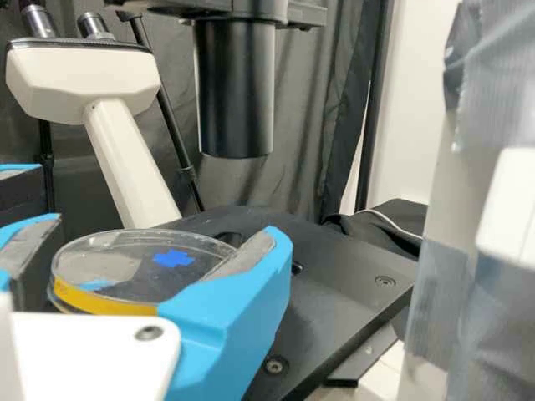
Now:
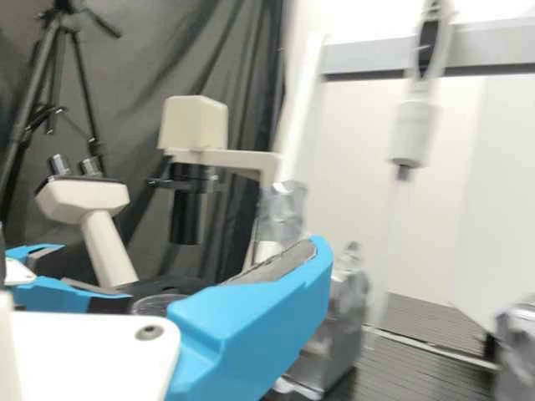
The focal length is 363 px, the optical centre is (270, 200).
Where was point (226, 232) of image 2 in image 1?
[326, 128]
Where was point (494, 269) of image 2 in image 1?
out of view
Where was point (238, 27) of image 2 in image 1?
out of view
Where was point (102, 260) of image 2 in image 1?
[119, 185]
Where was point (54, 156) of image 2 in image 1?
[30, 10]
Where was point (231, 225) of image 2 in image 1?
[333, 118]
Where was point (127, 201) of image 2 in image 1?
[157, 82]
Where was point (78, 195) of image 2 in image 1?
[65, 73]
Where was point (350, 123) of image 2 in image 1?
out of view
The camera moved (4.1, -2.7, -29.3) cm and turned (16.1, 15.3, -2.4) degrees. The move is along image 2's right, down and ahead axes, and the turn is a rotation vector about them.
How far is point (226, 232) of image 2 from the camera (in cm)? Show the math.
In image 1: (326, 128)
Lens distortion: small
Corrected for the turn = (326, 128) rotated by (-16.1, -15.3, 2.4) degrees = (228, 232)
Disparity in x = 228 - 226 = 2 px, too small to triangulate
Depth ≈ 131.7 cm
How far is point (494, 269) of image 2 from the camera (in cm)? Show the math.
In image 1: out of view, so can't triangulate
Depth ≈ 49.6 cm
